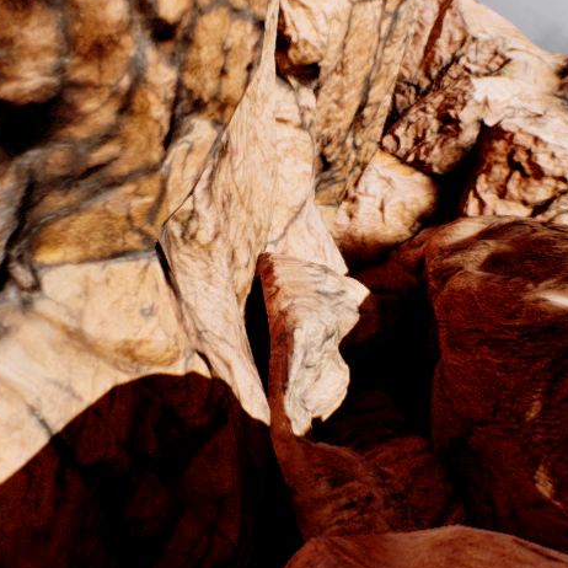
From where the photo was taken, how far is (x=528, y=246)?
1802 centimetres

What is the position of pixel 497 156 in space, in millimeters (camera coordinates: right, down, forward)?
(17027, -10261, 30812)

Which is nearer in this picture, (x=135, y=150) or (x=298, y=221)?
(x=135, y=150)

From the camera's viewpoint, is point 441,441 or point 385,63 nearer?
point 441,441

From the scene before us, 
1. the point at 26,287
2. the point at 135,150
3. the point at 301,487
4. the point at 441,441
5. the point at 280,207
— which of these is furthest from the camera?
the point at 280,207

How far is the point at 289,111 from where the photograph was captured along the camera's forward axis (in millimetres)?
21781

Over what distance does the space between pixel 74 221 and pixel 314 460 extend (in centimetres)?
922

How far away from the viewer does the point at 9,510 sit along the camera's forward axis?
6.71m

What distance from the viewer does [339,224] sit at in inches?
1380

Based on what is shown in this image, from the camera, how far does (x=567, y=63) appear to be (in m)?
38.3

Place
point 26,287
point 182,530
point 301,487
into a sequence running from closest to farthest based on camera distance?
point 26,287, point 182,530, point 301,487

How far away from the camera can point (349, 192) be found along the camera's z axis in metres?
34.9

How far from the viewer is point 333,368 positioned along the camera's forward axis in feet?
58.6

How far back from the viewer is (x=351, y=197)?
1382 inches

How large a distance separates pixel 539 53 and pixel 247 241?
42311mm

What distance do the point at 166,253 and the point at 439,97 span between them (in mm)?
34849

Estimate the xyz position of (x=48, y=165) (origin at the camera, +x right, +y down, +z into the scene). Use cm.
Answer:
(-389, -197, 624)

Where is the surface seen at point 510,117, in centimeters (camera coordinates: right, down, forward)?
(2020, -1493, 3399)

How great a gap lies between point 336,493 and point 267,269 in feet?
32.5

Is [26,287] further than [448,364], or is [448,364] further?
[448,364]

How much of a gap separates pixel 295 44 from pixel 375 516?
20.9 meters

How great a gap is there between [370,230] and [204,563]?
95.7ft

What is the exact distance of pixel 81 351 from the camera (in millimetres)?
8321
